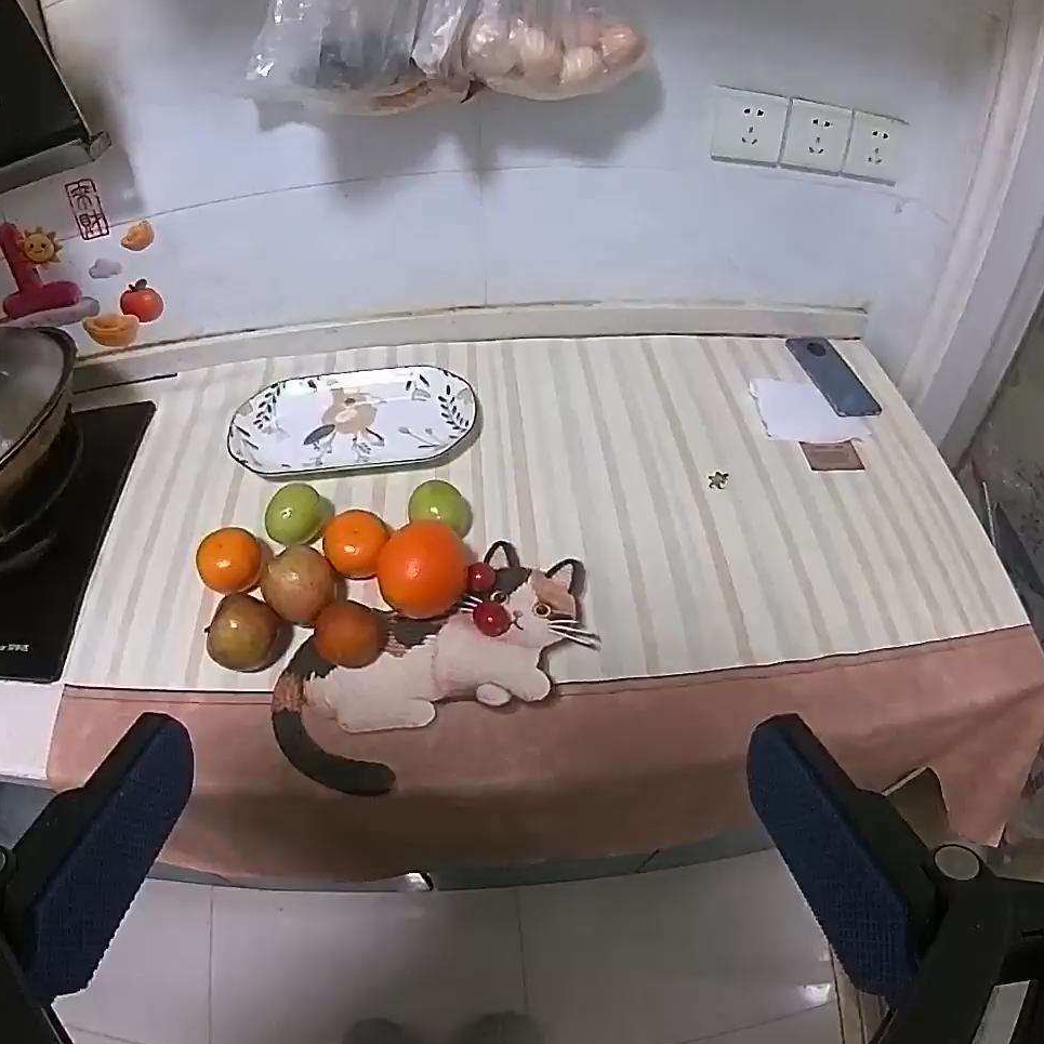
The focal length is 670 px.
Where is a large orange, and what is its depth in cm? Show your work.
Position in the image: (422, 566)
Opposite edges: (389, 604), (457, 536)
Size in pixels = √((457 - 389)² + (604 - 536)²) = 96 px
Real size ≈ 8.0 cm
Depth = focal length · real size / size in pixels = 670 · 8.0 / 96 = 55.8 cm
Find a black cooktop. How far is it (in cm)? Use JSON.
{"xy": [8, 624], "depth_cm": 58.4}
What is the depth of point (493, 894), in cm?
110.6
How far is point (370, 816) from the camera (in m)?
0.505
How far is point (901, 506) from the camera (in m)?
0.636
